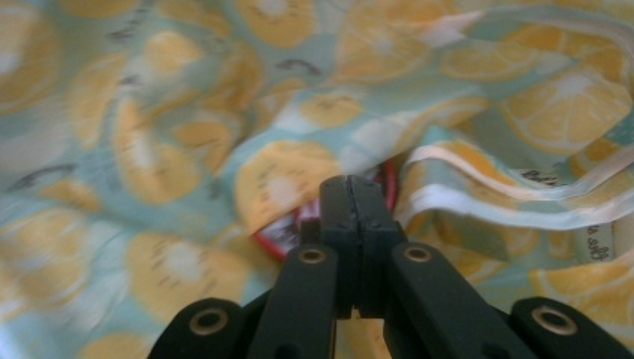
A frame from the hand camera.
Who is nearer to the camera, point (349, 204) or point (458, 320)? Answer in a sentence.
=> Of point (458, 320) and point (349, 204), the one nearer the lens is point (458, 320).
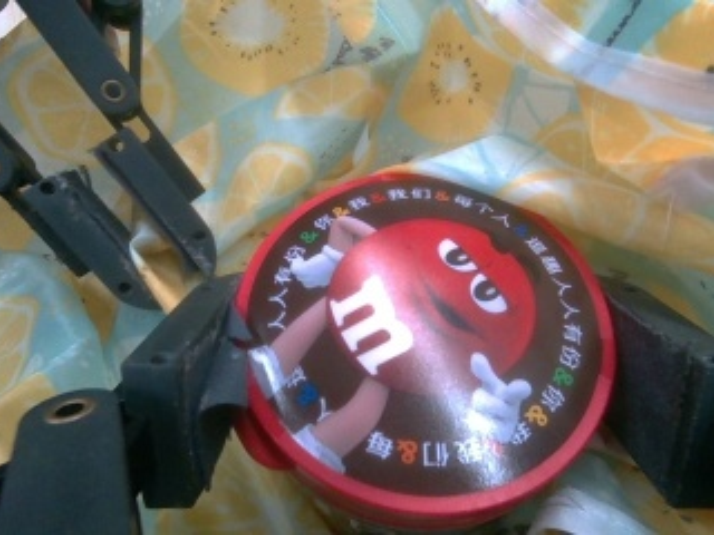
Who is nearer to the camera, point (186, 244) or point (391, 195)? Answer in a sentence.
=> Of point (391, 195) and point (186, 244), the one nearer the lens is point (391, 195).
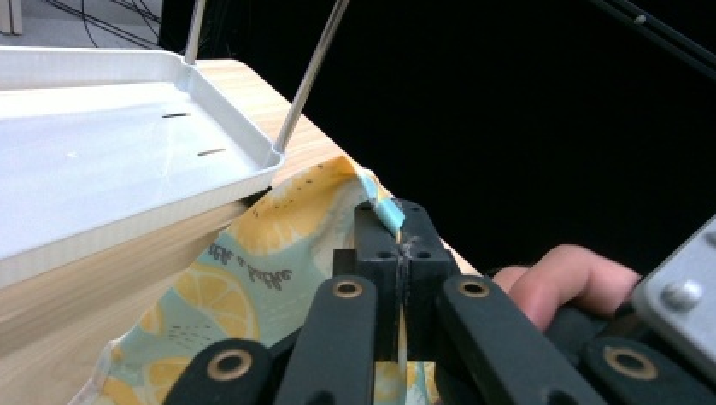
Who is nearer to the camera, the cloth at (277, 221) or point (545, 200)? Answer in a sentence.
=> Of point (545, 200) and the cloth at (277, 221), the one nearer the lens is the cloth at (277, 221).
